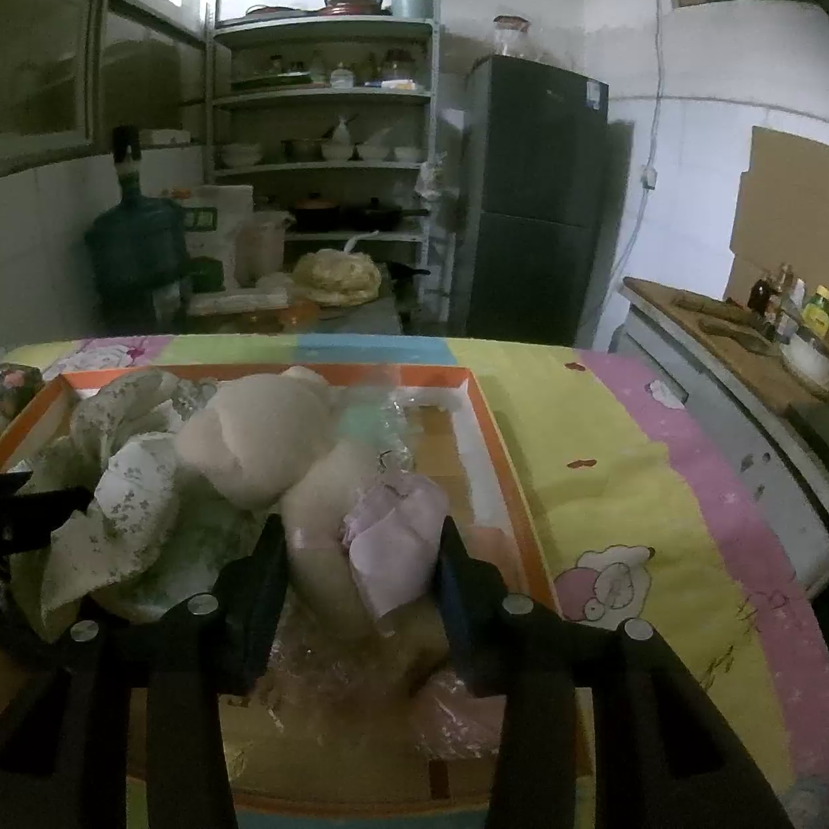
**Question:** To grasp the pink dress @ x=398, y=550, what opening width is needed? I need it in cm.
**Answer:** about 2.5 cm

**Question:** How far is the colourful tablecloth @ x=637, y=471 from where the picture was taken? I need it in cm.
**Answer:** about 21.4 cm

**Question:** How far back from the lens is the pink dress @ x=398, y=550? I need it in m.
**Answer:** about 0.100 m

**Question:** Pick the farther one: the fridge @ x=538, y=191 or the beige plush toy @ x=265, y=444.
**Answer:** the fridge

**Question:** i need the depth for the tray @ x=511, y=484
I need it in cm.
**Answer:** about 17.3 cm

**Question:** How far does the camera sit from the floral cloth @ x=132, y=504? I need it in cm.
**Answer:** about 10.3 cm

